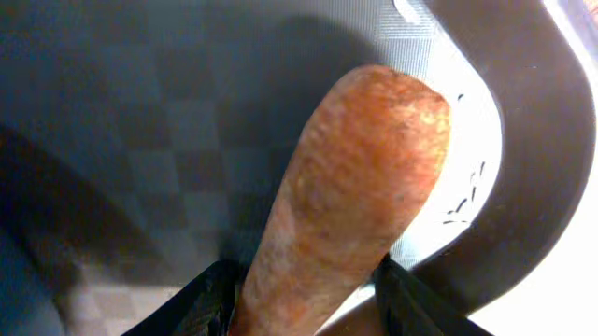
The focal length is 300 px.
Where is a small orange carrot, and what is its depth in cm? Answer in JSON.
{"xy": [360, 177], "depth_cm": 5.9}
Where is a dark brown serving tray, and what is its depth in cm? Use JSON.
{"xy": [537, 140], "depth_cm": 7.0}
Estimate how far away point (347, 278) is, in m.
0.073
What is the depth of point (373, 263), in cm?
7.2
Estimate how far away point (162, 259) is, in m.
0.092
